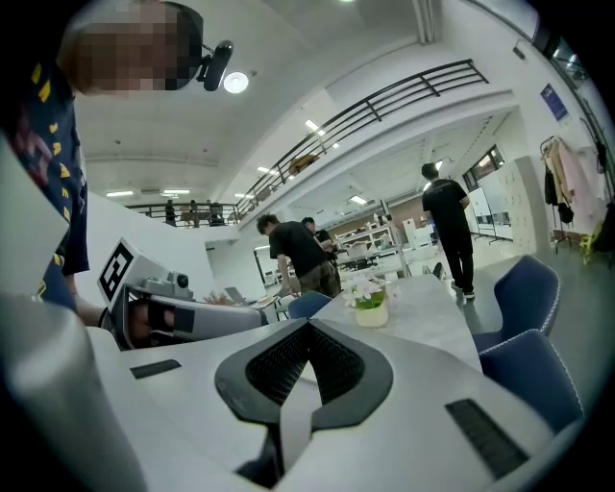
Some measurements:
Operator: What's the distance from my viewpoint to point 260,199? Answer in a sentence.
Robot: The camera is separated from point 260,199 by 457.9 centimeters.
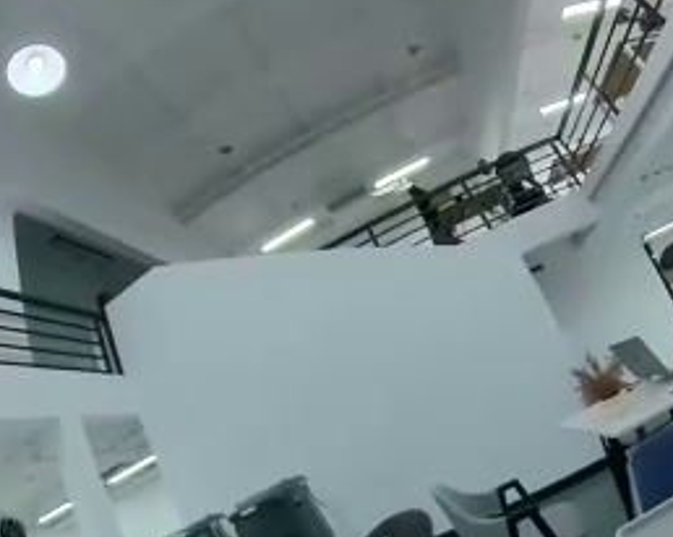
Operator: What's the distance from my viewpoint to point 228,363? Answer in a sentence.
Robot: The camera is separated from point 228,363 by 346.9 centimeters.
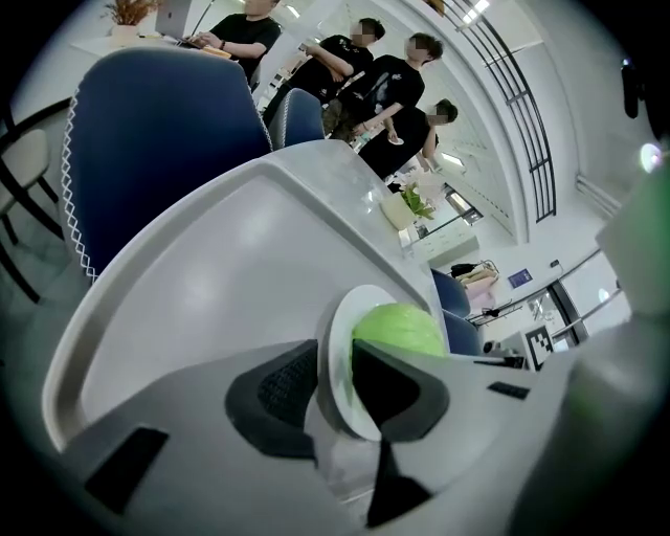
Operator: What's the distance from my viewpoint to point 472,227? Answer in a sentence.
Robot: The camera is separated from point 472,227 by 356.3 centimeters.
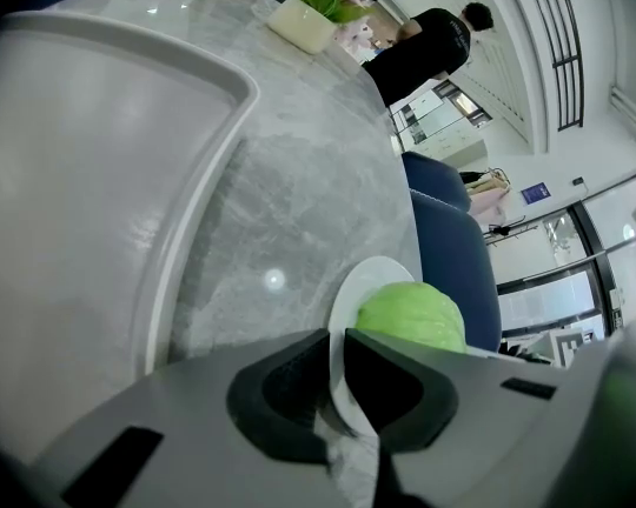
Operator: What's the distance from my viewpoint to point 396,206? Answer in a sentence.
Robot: The camera is separated from point 396,206 by 23.7 centimeters.
